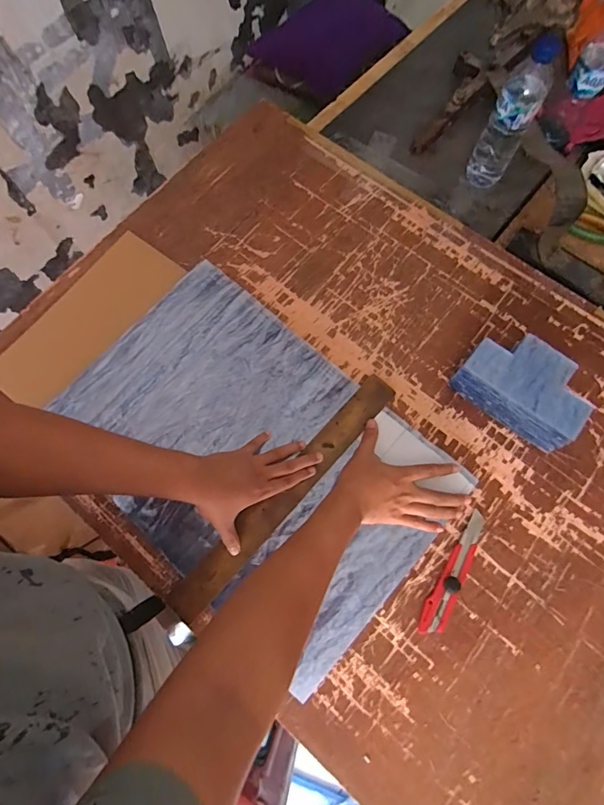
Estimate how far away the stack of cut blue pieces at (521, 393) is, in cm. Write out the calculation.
Opposite edges: (473, 351), (584, 426)
Physical size parallel to the image plane: about 19.9 cm
Size in the image = sqrt((584 - 473)^2 + (426 - 351)^2) = 134 px
Focal length: about 410 px
Distance from the camera = focal length * physical size / size in the image = 410 * 19.9 / 134 = 60.9 cm
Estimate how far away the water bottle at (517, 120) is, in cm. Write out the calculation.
Opposite edges: (554, 32), (475, 189)
Physical size parallel to the image plane: about 29.2 cm
Size in the image = sqrt((554 - 475)^2 + (189 - 32)^2) = 176 px
Distance from the camera = focal length * physical size / size in the image = 410 * 29.2 / 176 = 68.0 cm
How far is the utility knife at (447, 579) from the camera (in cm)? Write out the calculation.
Opposite edges: (479, 511), (424, 634)
Physical size parallel to the image plane: about 18.2 cm
Size in the image = sqrt((479 - 424)^2 + (634 - 511)^2) = 135 px
Distance from the camera = focal length * physical size / size in the image = 410 * 18.2 / 135 = 55.3 cm
